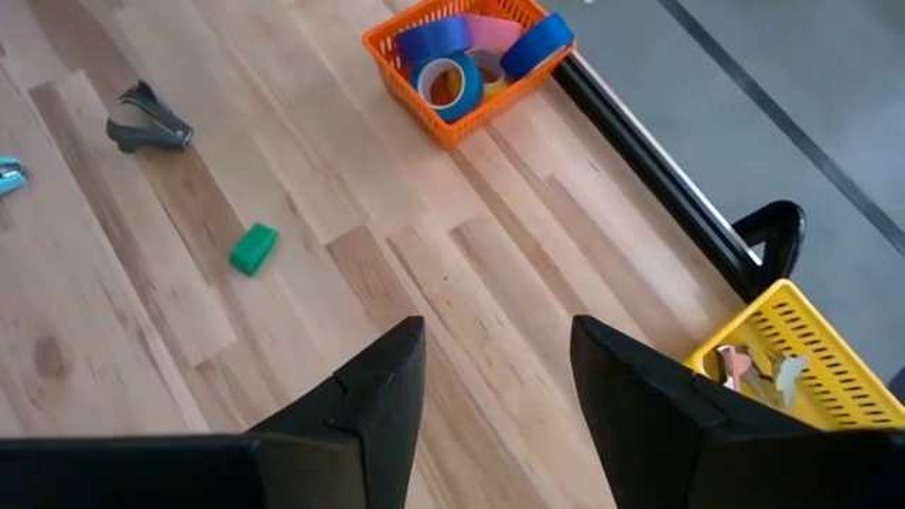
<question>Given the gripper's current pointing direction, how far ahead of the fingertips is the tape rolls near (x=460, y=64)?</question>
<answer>12.1 in</answer>
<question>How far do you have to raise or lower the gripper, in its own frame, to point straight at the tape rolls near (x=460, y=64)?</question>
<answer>2.8 in up</answer>
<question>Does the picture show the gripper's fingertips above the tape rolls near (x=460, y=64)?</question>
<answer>no</answer>
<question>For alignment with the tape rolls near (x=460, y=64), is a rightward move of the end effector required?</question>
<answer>no</answer>
